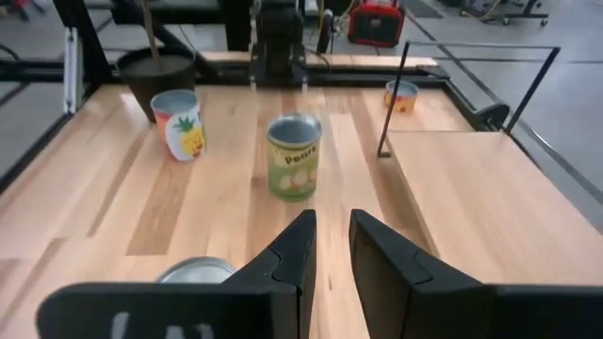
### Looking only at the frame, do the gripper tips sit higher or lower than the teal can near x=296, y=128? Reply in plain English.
The gripper tips are lower in the frame.

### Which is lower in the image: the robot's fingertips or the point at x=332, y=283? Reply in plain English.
In the image, the point at x=332, y=283 appears lower than the robot's fingertips.

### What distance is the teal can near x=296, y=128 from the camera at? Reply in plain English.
The teal can near x=296, y=128 lies at roughly 377 mm from the camera.

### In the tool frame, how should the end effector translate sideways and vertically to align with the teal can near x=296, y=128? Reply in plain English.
To line the gripper up with the teal can near x=296, y=128 in its own frame, it should move 22 mm left and 26 mm down.

